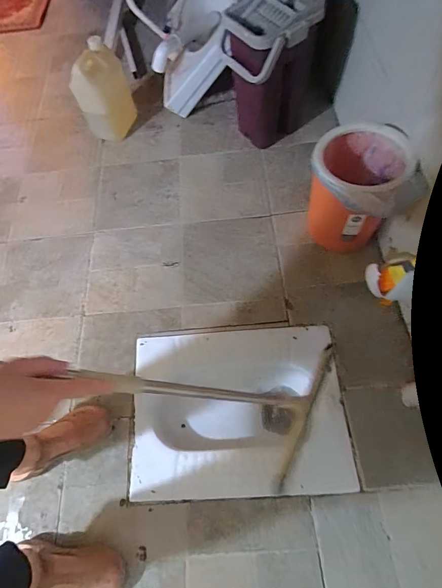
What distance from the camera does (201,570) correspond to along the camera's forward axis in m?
0.70

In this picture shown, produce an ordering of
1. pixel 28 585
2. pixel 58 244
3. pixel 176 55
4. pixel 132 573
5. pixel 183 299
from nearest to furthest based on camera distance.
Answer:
pixel 28 585 < pixel 132 573 < pixel 183 299 < pixel 58 244 < pixel 176 55

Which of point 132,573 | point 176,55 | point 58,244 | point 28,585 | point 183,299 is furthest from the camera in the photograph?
point 176,55

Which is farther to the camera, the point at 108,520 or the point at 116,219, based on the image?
the point at 116,219

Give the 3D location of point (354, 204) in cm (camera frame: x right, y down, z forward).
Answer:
(29.6, -19.8, 73.1)

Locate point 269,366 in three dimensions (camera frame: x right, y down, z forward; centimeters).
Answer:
(12.9, 19.4, 88.1)

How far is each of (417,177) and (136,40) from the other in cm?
143.3

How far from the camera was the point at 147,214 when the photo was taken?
112.5cm

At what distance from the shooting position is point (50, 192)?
1.17 metres

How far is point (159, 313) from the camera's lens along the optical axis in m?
0.96

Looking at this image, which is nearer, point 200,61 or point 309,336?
point 309,336

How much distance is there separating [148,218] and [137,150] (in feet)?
1.08

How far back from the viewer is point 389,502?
713mm

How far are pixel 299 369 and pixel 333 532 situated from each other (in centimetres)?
36.0

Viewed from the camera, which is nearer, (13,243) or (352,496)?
(352,496)

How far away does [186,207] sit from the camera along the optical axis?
1.12 metres

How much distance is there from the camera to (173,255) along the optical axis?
103.8 centimetres

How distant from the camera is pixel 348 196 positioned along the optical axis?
2.403ft

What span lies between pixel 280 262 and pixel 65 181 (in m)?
0.82

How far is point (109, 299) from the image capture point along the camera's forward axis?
3.255ft

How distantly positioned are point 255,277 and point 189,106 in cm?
76.0

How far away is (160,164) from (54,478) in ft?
3.35

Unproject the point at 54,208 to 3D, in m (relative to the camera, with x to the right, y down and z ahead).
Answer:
(-0.580, -0.299, 1.148)
